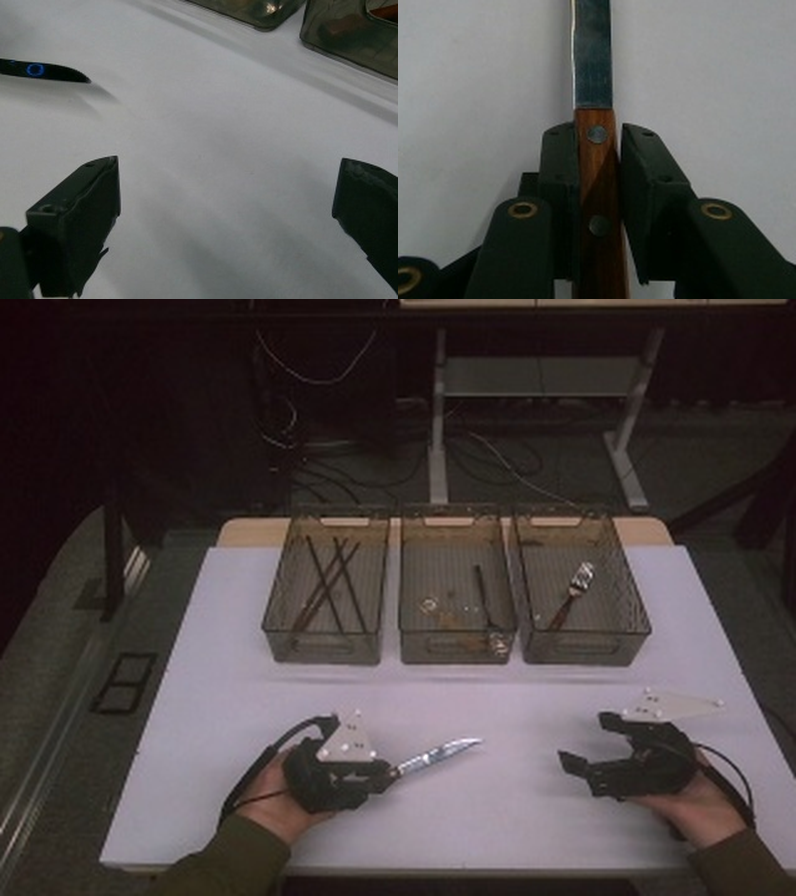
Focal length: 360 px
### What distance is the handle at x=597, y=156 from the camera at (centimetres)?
The camera is 9.6 cm from the handle at x=597, y=156.

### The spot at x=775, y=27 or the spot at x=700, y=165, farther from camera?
The spot at x=775, y=27, by depth.

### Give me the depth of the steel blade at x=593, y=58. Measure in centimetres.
Around 11.0 cm.

